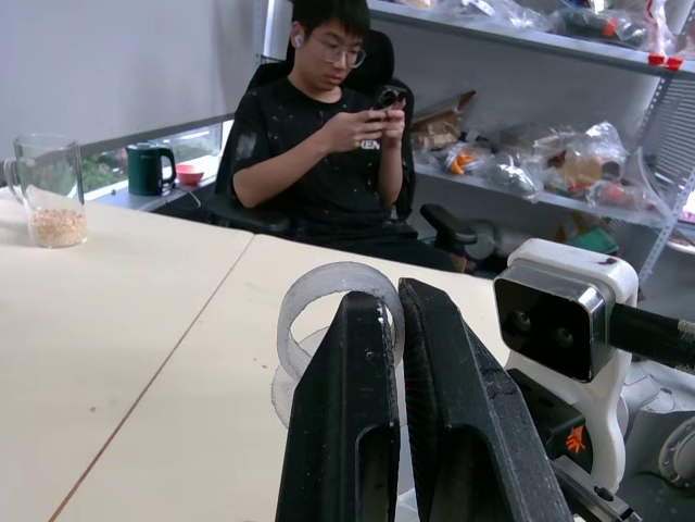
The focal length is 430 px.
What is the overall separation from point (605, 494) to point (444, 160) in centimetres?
139.9

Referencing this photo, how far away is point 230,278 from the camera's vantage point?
519mm

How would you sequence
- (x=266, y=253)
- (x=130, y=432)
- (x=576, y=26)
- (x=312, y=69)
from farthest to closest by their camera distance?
(x=576, y=26)
(x=312, y=69)
(x=266, y=253)
(x=130, y=432)

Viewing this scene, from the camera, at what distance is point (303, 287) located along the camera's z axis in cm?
9.8

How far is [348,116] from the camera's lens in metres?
0.935

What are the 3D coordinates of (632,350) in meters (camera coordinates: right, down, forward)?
(0.097, 0.030, 0.145)

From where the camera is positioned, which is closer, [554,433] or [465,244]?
[554,433]

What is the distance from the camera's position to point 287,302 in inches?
4.04

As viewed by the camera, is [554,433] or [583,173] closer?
[554,433]

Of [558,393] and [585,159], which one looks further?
[585,159]

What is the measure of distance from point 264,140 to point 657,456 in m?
0.932

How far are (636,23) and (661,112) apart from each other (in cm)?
41.9

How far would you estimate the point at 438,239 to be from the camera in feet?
3.742

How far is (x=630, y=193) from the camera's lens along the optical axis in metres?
1.394

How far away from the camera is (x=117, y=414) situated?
12.40 inches

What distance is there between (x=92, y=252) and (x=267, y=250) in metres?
0.216

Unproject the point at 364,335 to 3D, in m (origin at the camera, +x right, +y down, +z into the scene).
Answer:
(0.003, 0.013, 0.075)

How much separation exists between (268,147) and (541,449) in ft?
3.298

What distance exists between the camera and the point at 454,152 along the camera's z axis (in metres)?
1.450

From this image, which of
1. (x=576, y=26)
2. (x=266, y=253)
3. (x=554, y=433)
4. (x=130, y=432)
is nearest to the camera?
(x=554, y=433)

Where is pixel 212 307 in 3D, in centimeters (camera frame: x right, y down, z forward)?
(-14.7, 4.7, 45.9)

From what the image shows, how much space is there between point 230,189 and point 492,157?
0.908 metres

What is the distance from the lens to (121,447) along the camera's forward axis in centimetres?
29.3
